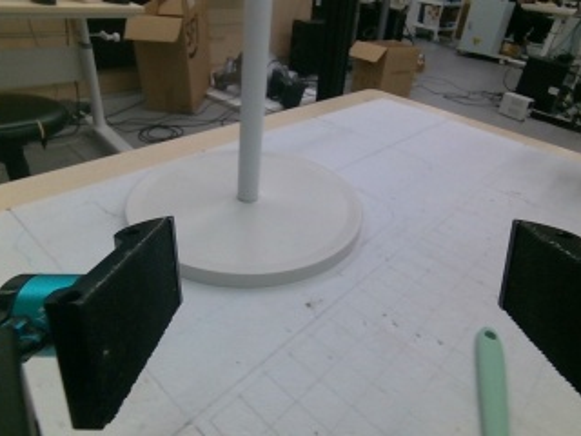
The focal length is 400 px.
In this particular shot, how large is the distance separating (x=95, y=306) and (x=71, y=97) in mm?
2355

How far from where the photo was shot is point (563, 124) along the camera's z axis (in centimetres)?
275.3

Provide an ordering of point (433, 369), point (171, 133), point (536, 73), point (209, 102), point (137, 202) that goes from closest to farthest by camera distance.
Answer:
1. point (433, 369)
2. point (137, 202)
3. point (171, 133)
4. point (209, 102)
5. point (536, 73)

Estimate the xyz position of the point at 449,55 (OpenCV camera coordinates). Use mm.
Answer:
(1972, -2016, 4813)

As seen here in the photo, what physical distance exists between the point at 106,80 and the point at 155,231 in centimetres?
271.9

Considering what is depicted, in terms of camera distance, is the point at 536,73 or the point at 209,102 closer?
the point at 209,102

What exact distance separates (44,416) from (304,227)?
0.207 meters

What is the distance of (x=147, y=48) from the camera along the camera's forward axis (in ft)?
6.968

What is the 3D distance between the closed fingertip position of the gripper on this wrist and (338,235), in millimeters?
212

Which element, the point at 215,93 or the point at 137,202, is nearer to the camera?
the point at 137,202

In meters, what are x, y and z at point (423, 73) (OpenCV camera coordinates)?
(1.324, -1.430, 3.857)

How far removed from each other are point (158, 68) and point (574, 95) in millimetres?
2137

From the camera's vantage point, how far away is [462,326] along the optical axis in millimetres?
264

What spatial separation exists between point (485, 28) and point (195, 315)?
5.633 meters

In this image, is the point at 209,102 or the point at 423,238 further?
the point at 209,102

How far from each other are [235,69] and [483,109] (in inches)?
74.00

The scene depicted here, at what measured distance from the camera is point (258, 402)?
20.8 centimetres

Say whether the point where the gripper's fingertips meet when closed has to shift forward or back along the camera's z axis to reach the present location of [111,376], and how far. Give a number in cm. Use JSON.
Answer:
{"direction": "back", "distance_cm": 4.4}

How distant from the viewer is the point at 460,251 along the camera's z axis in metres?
0.336

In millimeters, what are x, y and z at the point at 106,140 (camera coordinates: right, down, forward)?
(-832, -349, 1800)

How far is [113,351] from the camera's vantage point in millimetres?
70

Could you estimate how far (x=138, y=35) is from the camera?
1.989 m

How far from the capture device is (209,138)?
49.9 cm

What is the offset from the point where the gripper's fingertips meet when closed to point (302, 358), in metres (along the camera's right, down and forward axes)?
(-0.006, 0.076, 0.120)

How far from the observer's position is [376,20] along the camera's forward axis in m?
3.619

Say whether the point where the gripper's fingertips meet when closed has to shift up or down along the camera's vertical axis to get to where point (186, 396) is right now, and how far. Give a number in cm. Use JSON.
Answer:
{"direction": "down", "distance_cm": 8.6}

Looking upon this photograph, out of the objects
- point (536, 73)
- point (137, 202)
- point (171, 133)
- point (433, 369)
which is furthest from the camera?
point (536, 73)
